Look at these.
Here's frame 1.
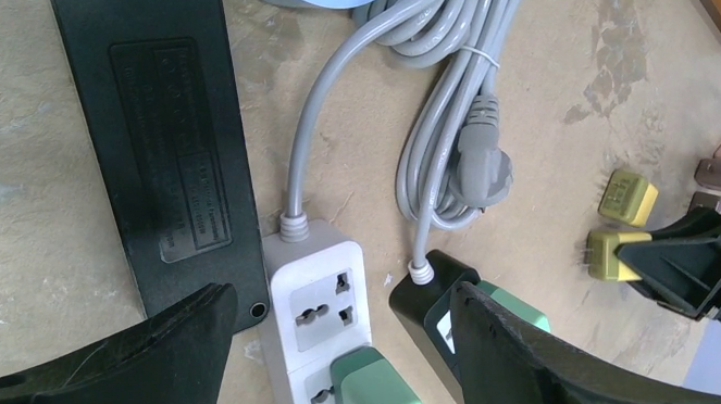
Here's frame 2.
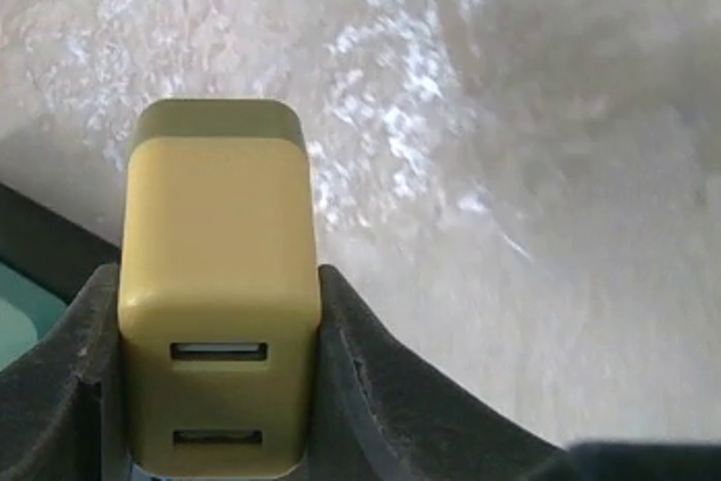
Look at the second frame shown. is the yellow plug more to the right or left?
left
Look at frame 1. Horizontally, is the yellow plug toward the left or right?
right
